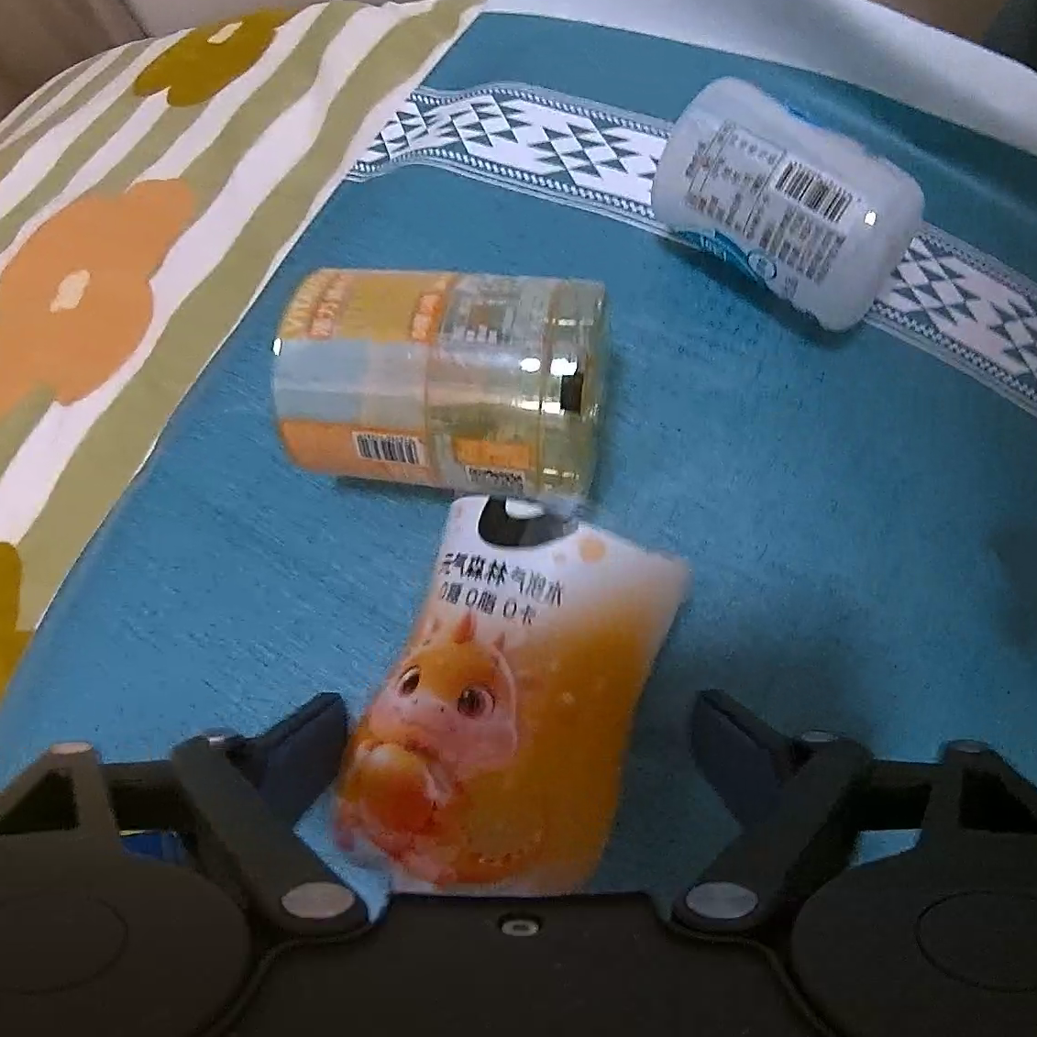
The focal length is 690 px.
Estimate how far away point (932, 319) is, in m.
0.205
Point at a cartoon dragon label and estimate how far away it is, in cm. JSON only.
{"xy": [479, 776], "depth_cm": 11.9}
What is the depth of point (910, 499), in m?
0.186
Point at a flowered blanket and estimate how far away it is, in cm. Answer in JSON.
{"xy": [16, 358], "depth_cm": 48.6}
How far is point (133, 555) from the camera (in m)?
0.204
